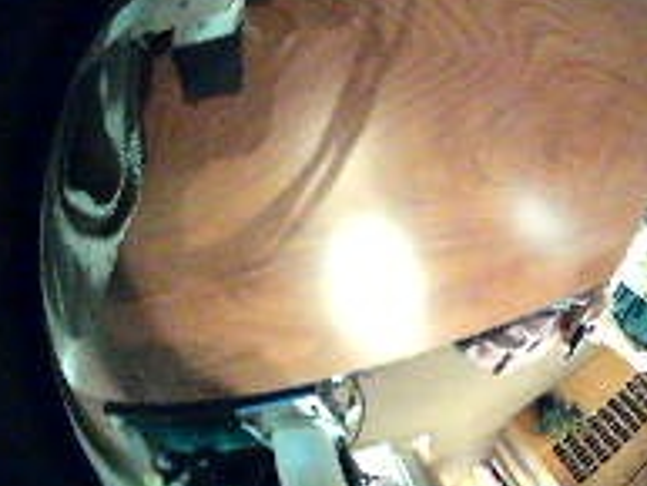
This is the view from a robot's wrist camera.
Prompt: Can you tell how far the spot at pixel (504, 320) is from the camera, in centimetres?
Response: Around 21.5 cm.

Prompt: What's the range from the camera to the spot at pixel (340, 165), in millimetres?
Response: Around 136 mm.

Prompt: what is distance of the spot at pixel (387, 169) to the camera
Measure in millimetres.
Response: Around 135 mm.

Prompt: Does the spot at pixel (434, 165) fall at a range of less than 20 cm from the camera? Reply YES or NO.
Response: YES.

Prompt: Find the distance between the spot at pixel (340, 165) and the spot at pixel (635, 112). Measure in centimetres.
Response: Around 25.2 cm.

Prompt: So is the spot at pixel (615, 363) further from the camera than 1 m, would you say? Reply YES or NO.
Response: YES.

